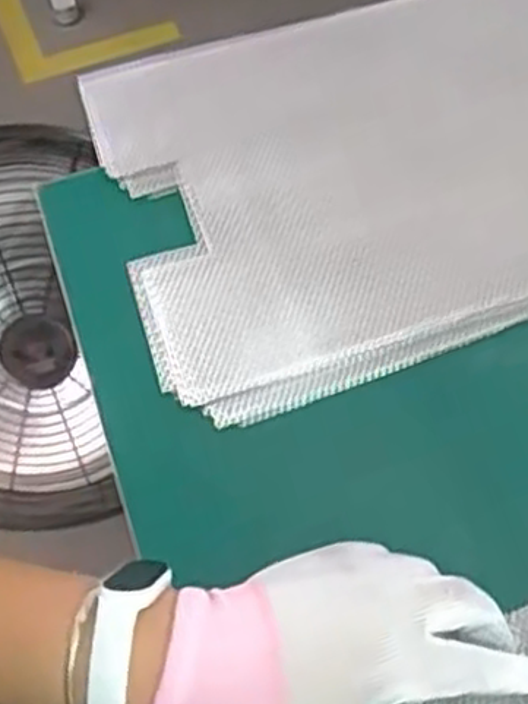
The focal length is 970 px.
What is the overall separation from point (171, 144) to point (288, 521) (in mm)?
238

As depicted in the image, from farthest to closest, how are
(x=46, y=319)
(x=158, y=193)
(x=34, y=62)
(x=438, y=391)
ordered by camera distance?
(x=34, y=62)
(x=46, y=319)
(x=158, y=193)
(x=438, y=391)

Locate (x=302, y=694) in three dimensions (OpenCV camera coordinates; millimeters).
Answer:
(16, 137, 387)

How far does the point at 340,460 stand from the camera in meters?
0.55

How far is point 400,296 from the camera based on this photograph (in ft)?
1.74

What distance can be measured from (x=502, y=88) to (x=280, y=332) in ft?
0.67

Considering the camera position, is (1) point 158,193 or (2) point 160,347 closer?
(2) point 160,347

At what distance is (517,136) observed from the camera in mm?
562

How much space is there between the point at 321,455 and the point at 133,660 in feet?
0.62

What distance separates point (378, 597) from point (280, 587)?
0.143 ft

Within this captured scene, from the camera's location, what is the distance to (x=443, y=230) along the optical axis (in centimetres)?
54.5

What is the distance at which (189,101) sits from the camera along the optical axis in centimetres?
61.1

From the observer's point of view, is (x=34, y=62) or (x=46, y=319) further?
(x=34, y=62)

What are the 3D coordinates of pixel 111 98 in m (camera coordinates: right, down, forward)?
(-0.097, -0.162, 0.635)

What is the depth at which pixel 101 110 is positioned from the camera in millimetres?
629

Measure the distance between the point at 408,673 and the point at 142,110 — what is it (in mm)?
389

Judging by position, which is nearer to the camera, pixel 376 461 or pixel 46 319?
pixel 376 461

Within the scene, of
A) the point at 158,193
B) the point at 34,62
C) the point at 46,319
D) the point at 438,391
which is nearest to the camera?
the point at 438,391

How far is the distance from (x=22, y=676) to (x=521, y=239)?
1.114ft

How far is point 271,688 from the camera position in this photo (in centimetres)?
38.9

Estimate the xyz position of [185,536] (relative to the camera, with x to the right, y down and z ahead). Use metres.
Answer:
(-0.044, 0.105, 0.556)

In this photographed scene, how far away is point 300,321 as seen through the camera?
53.1cm

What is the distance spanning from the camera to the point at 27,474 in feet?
3.65
